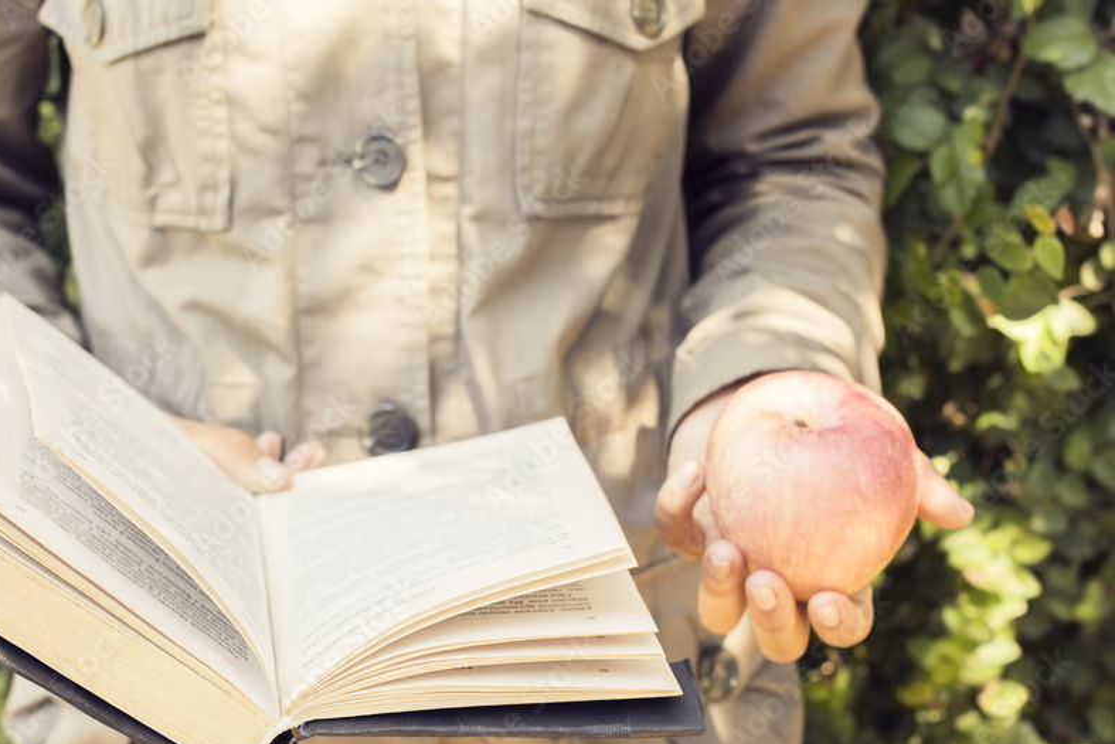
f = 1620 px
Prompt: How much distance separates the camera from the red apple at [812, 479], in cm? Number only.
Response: 59.7

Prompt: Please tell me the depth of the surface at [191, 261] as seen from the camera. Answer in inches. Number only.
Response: 27.5

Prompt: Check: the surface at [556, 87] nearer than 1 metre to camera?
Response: yep

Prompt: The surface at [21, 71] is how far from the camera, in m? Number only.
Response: 0.761

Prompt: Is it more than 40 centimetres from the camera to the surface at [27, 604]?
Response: yep

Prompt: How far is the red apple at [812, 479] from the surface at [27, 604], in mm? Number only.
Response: 285

